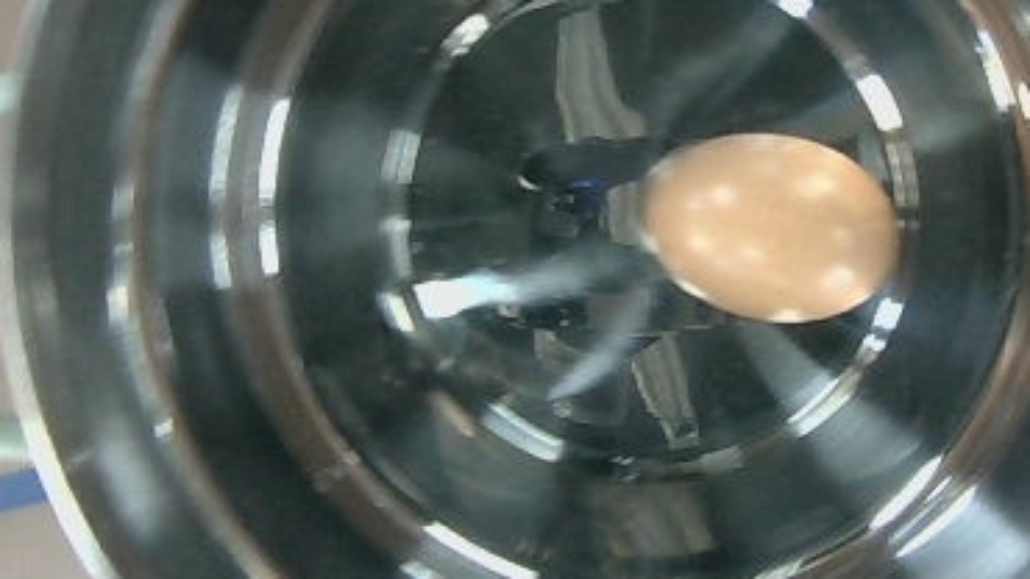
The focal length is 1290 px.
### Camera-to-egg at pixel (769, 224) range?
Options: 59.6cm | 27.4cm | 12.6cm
27.4cm

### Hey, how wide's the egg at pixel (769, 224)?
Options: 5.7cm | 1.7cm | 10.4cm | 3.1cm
5.7cm

